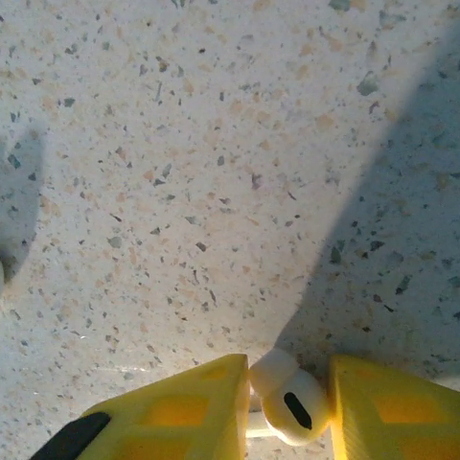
**Question:** Determine the physical width of the earbud at [294, 402].
**Answer:** about 1.4 cm

**Question:** How long is the earbud at [294, 402], measured along its longest visible side?
**Answer:** about 2.2 cm

**Question:** Report the depth value at the earbud at [294, 402].
**Answer:** about 8.6 cm

